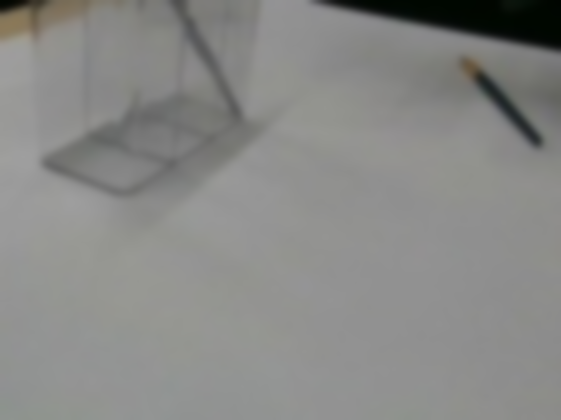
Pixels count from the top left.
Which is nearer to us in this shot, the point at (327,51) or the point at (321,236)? The point at (321,236) is closer to the camera.
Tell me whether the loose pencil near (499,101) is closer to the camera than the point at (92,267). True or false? false
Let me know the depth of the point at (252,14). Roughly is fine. Close to 15 inches.
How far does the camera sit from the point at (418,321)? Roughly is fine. Close to 11 inches.
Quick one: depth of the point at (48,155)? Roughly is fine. 13 inches from the camera.
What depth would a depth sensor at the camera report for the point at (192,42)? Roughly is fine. Close to 13 inches.
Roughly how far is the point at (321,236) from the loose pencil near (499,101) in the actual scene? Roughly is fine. I get 9 inches.
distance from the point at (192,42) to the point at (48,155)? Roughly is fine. My estimate is 4 inches.
